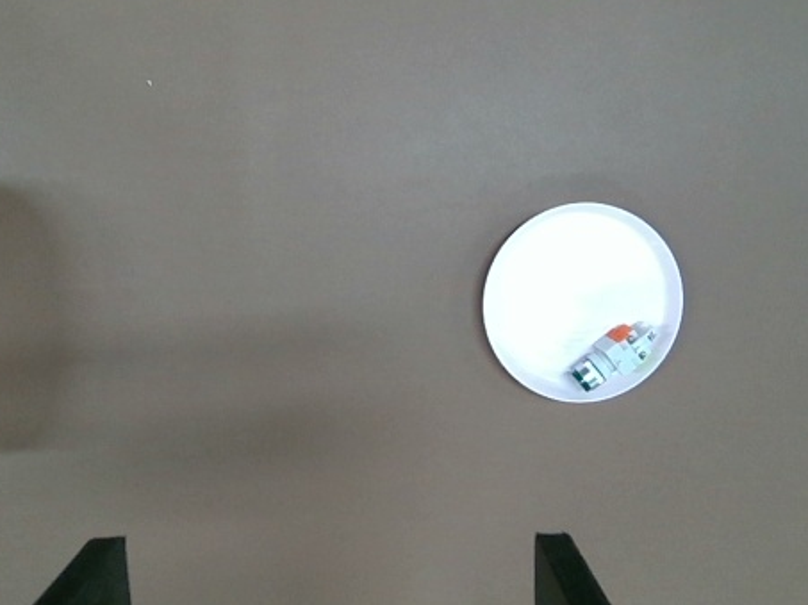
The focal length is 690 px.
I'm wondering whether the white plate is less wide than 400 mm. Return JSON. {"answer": true}
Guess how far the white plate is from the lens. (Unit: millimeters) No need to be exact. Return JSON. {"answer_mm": 641}
